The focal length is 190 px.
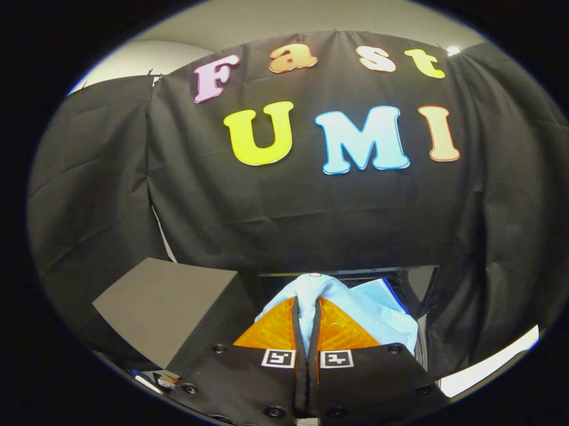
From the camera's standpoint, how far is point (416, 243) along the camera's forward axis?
0.744m

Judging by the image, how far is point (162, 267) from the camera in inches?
16.61

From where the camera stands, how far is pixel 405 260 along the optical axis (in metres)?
0.782

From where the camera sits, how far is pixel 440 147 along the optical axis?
0.576 m

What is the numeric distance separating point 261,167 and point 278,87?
45.2cm

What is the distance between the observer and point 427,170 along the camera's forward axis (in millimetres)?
638

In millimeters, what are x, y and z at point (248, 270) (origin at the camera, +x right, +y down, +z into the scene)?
(-196, 345, 953)

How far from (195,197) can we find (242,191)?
247 mm

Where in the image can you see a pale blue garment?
(363,310)

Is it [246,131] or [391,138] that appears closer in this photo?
[391,138]

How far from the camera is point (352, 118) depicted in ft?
2.175

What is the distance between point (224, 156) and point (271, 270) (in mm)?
682

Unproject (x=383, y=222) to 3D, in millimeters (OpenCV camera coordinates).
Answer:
(431, 46, 760)

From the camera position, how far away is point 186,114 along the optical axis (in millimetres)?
755

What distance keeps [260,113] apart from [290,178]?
0.380 metres

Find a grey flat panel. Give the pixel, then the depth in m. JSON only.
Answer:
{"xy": [165, 305], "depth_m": 0.264}

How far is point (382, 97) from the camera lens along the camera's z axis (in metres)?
0.588

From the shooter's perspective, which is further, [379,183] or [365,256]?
[365,256]

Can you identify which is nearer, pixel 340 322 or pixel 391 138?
pixel 340 322
